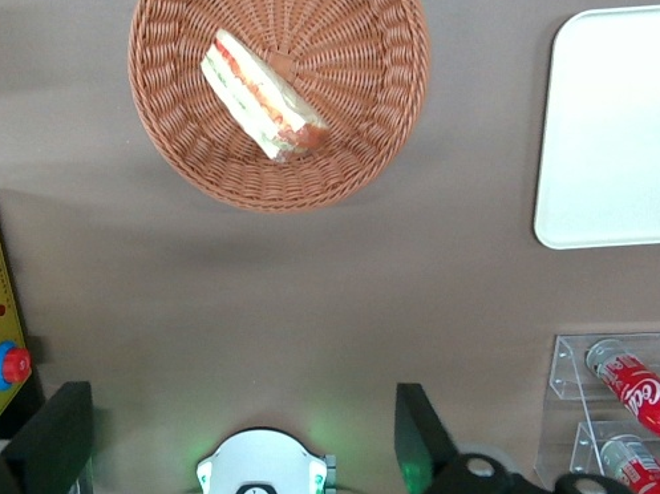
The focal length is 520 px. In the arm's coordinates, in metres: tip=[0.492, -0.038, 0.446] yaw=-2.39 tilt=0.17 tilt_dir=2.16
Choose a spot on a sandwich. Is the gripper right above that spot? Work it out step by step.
Sandwich: at (259, 100)
Going straight down, the gripper lands at: (284, 144)
Gap right in the picture: about -0.020 m
Gap up in the picture: about 0.058 m
Picture right, in the arm's axes = (cos(yaw), sin(yaw)) = (cos(-2.39), sin(-2.39)) = (-0.731, -0.683)
Picture up, in the arm's axes = (-sin(yaw), cos(yaw)) = (0.683, -0.731)
Move = gap right * picture right + gap up * picture up = -0.020 * (-0.731, -0.683) + 0.058 * (0.683, -0.731) = (0.054, -0.029) m
Goal = tip + move = (0.492, -0.038) + (0.054, -0.029) = (0.546, -0.067) m
Length of the move = sqrt(0.054^2 + (-0.029)^2) = 0.061 m
Lined up (within 0.02 m)? 0.061 >= 0.02, so no
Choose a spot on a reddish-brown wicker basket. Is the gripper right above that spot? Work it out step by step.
Reddish-brown wicker basket: at (191, 154)
Going straight down, the gripper lands at: (284, 144)
Gap right in the picture: about -0.098 m
Gap up in the picture: about -0.004 m
Picture right, in the arm's axes = (cos(yaw), sin(yaw)) = (cos(-2.39), sin(-2.39)) = (-0.731, -0.683)
Picture up, in the arm's axes = (-sin(yaw), cos(yaw)) = (0.683, -0.731)
Move = gap right * picture right + gap up * picture up = -0.098 * (-0.731, -0.683) + (-0.004) * (0.683, -0.731) = (0.069, 0.070) m
Goal = tip + move = (0.492, -0.038) + (0.069, 0.070) = (0.561, 0.032) m
Length of the move = sqrt(0.069^2 + 0.070^2) = 0.098 m
Lined up (within 0.02 m)? 0.098 >= 0.02, so no
